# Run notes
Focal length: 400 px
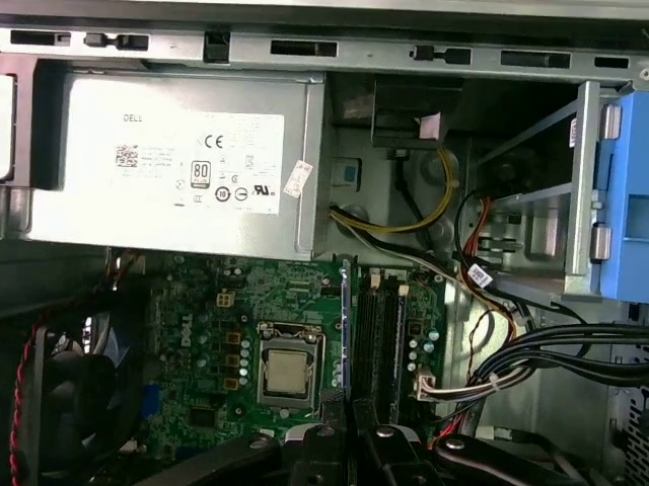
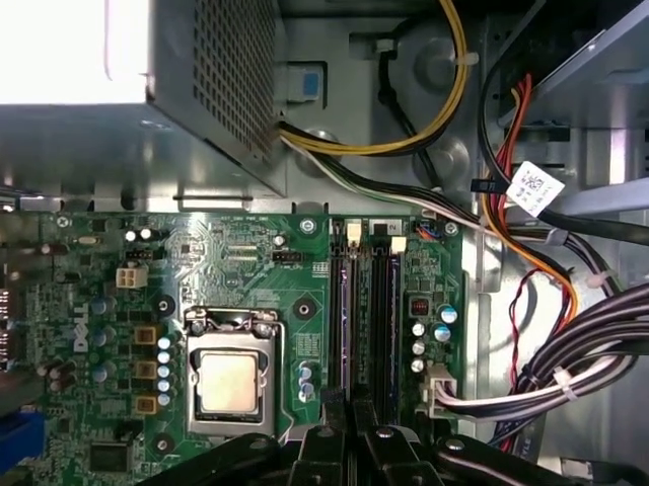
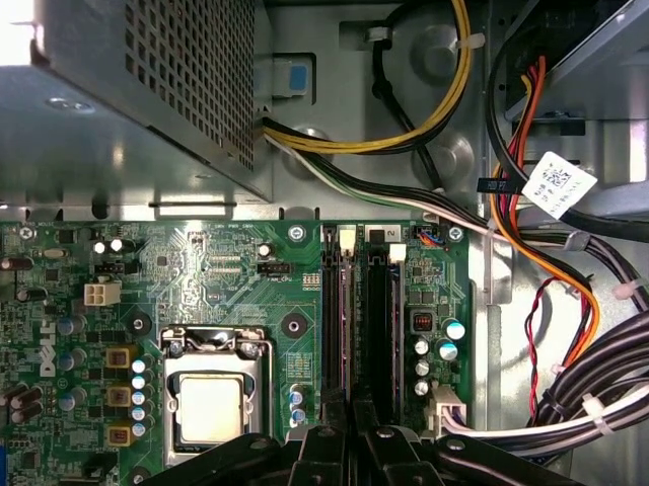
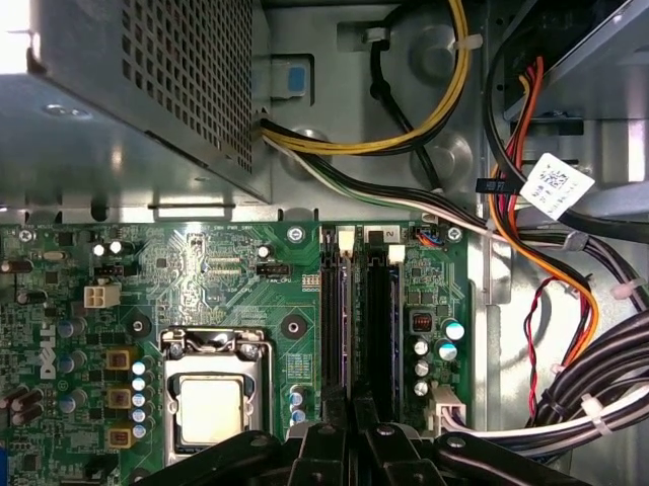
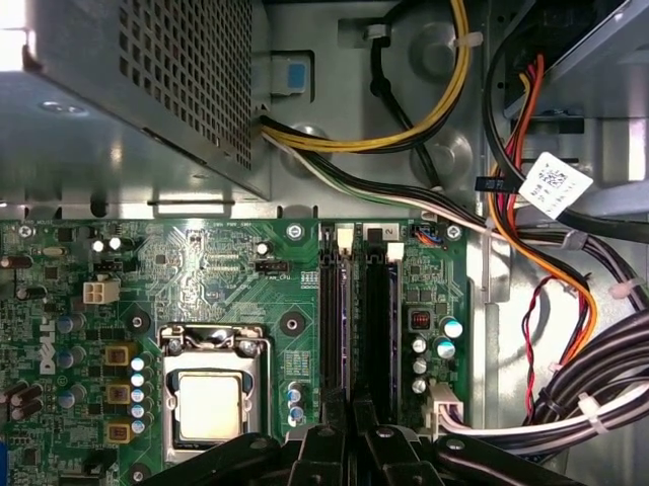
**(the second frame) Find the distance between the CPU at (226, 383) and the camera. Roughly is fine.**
20 cm.

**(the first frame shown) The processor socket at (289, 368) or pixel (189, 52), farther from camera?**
The processor socket at (289, 368).

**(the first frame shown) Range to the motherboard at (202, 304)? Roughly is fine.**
32 cm.

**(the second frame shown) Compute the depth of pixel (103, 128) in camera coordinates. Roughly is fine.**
8 cm.

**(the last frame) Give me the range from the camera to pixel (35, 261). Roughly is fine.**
19 cm.

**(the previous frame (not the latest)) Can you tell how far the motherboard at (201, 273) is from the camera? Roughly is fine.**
19 cm.

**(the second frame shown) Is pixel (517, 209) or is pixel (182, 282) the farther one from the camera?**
Pixel (182, 282).

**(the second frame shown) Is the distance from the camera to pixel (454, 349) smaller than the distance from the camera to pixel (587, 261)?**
No.

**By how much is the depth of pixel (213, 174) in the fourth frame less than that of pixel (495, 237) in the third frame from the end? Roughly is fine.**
6 cm.

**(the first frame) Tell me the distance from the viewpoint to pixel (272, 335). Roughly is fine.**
31 cm.

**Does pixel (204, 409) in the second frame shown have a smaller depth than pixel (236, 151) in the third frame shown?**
No.

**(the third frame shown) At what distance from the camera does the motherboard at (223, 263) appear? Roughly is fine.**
19 cm.

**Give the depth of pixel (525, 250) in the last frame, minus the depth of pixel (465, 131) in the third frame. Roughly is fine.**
-3 cm.

